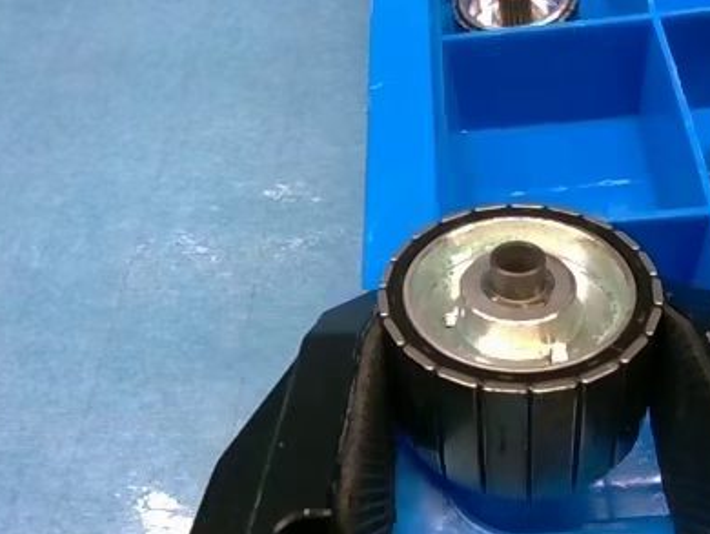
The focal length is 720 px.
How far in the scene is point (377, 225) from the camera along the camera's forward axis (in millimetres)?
118

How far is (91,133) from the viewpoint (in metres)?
0.206

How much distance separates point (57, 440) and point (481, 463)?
10.9 centimetres

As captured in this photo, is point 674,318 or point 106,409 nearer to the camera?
point 674,318

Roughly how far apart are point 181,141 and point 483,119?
0.269 ft

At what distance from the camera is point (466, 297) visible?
9.1 cm

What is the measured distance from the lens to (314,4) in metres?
0.216

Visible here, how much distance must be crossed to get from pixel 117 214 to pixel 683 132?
13.7 cm

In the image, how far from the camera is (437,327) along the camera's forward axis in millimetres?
89

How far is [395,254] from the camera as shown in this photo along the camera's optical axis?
10.1 cm

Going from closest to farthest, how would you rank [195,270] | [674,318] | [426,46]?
1. [674,318]
2. [426,46]
3. [195,270]

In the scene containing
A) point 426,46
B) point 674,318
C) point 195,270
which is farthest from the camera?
point 195,270

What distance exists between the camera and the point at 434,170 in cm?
12.1

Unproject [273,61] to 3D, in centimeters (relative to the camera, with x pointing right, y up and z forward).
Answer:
(-2.3, 5.9, 20.6)

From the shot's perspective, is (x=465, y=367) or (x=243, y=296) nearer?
(x=465, y=367)

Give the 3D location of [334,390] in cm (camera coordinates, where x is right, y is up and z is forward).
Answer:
(-0.2, -1.3, 7.7)

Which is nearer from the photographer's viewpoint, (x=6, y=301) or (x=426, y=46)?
(x=426, y=46)

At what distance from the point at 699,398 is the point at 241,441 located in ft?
0.153

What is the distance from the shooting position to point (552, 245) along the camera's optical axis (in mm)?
99

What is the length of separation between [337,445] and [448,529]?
0.028 metres

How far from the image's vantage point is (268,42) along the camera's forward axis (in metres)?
0.211

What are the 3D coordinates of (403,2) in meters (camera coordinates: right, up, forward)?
(0.010, 0.054, 0.143)

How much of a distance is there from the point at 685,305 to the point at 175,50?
177mm
